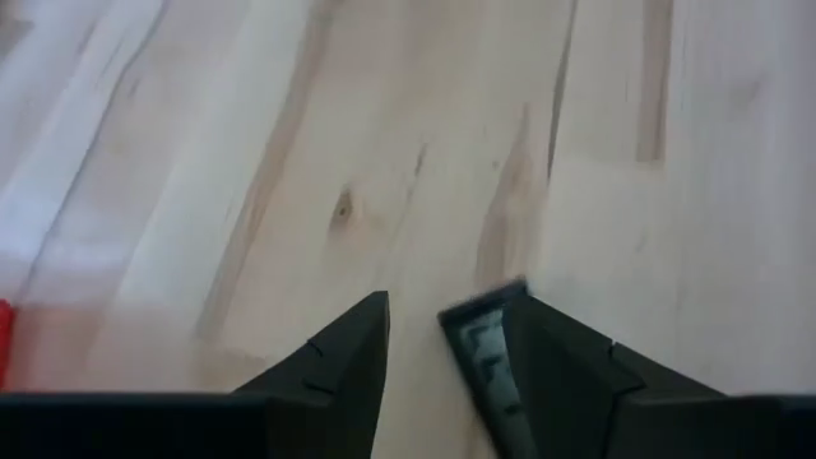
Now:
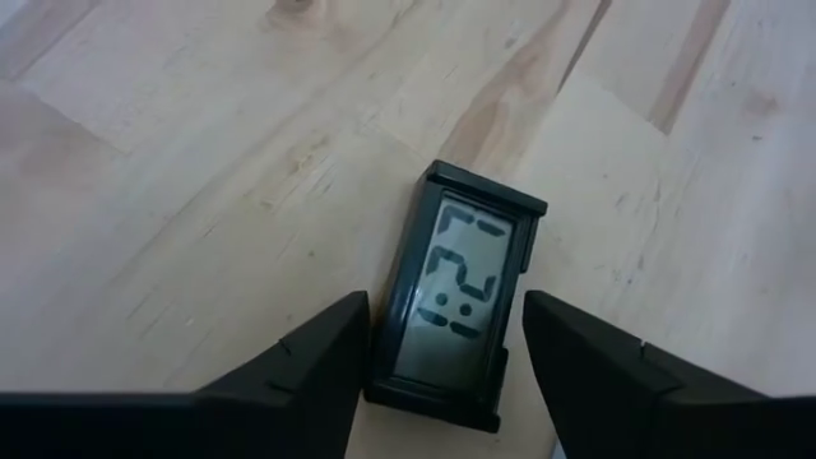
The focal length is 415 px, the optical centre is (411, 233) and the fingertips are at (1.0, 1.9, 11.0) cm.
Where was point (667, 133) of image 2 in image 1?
[660, 161]
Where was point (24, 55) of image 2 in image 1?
[217, 324]
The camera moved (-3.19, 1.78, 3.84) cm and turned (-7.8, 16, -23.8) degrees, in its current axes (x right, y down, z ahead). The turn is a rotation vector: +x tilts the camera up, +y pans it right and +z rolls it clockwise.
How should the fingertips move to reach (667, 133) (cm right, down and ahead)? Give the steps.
In image 1: (660, 161)
Lens distortion: small
With the camera's turn undone = (660, 161) rotated by (7.8, -16, 23.8) degrees = (545, 190)
Parallax in x = 545 - 667 = -122 px
Pixels from centre = 545 - 411 = 134 px
Depth = (focal length * move right - pixels from centre * move ahead) / parallax = (415 * (-3.19) - 134 * 3.84) / (-122) = (-1323.85 - 514.56) / (-122) = -1838.41 / (-122) = 15.1 cm
Right of the camera = (x - centre x) * depth / focal length = (667 - 411) * 15.1 / 415 = 9.3 cm
Down from the camera = (y - centre y) * depth / focal length = (133 - 233) * 15.1 / 415 = -3.6 cm
Offset = (right, down, depth) - fingertips = (9.3, -3.6, 15.1) - (1.0, 1.9, 11.0) = (8.3, -5.5, 4.1) cm
Would closing now pinch that exact spot? no
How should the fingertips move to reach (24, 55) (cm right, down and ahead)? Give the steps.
In image 1: (217, 324)
Lens distortion: small
With the camera's turn undone = (217, 324) rotated by (7.8, -16, 23.8) degrees = (41, 151)
Parallax in y = 151 - 55 = 96 px
Pixels from centre = 151 - 233 = -82 px
Depth = (focal length * move down - pixels from centre * move ahead) / parallax = (415 * 1.78 - (-82) * 3.84) / 96 = (738.7 - (-314.88)) / 96 = 1053.58 / 96 = 11.0 cm
Right of the camera = (x - centre x) * depth / focal length = (24 - 411) * 11.0 / 415 = -10.3 cm
Down from the camera = (y - centre y) * depth / focal length = (55 - 233) * 11.0 / 415 = -4.7 cm
Offset = (right, down, depth) - fingertips = (-10.3, -4.7, 11.0) - (1.0, 1.9, 11.0) = (-11.3, -6.6, 0.0) cm
Would closing now pinch that exact spot? no
